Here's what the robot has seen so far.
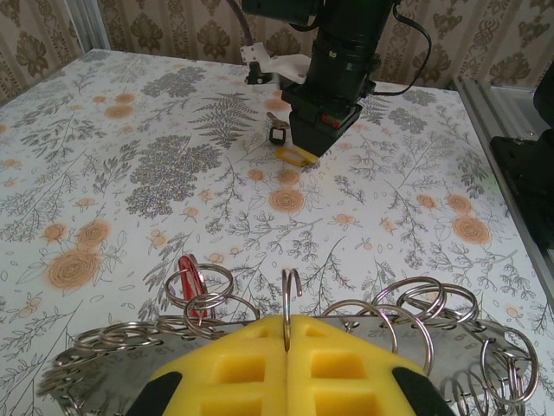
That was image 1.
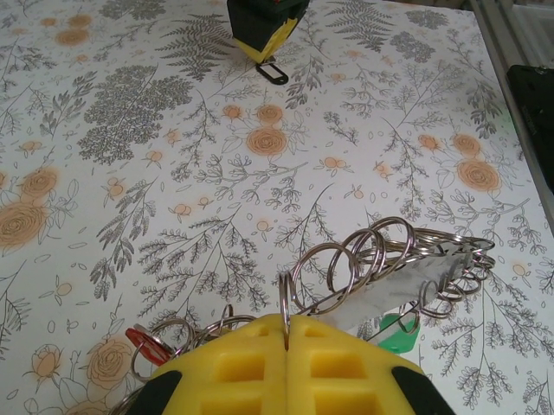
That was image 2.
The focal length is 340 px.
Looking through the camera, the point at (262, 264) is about 25.3 centimeters away.
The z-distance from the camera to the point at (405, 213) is 28.6 centimeters.
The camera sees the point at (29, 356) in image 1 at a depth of 25.1 centimeters.
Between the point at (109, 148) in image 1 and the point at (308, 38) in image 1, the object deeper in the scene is the point at (308, 38) in image 1.
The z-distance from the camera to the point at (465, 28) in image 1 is 57.9 centimeters.
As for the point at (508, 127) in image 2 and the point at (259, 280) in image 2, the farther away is the point at (508, 127) in image 2.
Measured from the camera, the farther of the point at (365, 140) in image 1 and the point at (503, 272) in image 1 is the point at (365, 140) in image 1.
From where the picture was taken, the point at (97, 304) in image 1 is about 28.4 centimeters away.
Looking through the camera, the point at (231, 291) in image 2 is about 24.0 centimeters away.
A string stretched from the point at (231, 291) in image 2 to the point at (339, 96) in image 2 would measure 24.9 centimeters.
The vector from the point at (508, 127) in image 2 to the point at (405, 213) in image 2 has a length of 17.9 centimeters.
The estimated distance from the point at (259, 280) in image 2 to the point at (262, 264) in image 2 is 1.3 centimeters.
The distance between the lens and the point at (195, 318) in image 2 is 22.8 centimeters.
